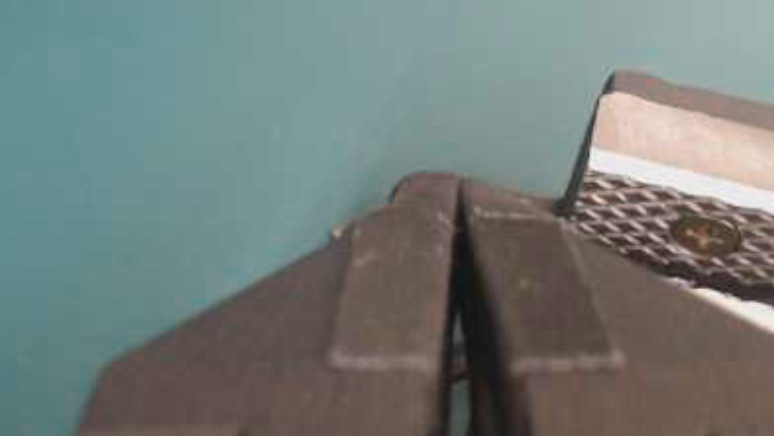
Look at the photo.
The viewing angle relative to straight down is 33°.
